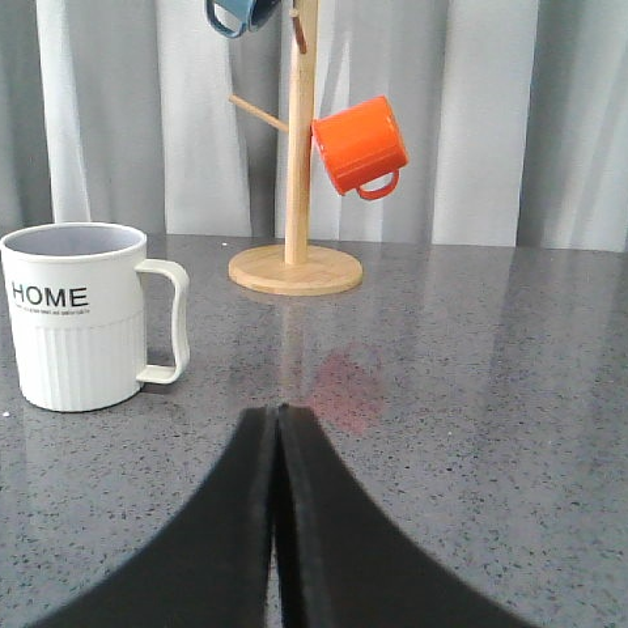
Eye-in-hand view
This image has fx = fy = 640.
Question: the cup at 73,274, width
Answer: 10cm

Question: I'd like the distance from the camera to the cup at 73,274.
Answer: 35cm

